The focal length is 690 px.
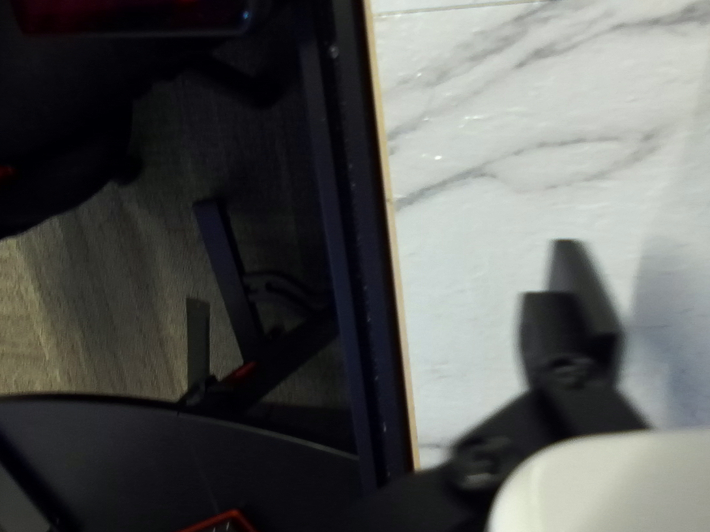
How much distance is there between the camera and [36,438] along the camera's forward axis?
0.641m

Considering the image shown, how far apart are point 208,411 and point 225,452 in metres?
0.037

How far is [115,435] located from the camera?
23.72 inches

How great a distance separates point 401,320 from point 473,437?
13.1 cm

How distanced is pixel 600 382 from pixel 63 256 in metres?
1.542

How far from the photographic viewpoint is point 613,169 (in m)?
0.188

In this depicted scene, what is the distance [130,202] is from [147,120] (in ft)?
0.584

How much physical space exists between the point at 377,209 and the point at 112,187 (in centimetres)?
126.9

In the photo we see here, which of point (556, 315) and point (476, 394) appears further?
point (476, 394)

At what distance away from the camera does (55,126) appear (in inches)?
27.77

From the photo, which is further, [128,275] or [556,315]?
[128,275]

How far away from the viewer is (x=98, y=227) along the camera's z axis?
1.441m

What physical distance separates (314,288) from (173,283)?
317 millimetres

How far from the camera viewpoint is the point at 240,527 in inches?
22.98

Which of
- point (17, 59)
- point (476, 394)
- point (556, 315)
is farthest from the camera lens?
point (17, 59)

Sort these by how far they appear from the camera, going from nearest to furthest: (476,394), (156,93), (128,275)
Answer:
1. (476,394)
2. (156,93)
3. (128,275)

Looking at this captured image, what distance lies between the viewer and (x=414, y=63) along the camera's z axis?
0.195 meters

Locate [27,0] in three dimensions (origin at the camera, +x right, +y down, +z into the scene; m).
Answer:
(-0.150, -0.122, 0.331)

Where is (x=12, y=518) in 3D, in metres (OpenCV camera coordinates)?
(-0.331, 0.245, 0.691)

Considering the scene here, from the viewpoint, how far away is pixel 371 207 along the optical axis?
0.222 m

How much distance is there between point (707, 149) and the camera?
0.178 metres

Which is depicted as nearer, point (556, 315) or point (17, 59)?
point (556, 315)

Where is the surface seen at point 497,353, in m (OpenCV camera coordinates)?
(0.047, 0.029, 0.224)
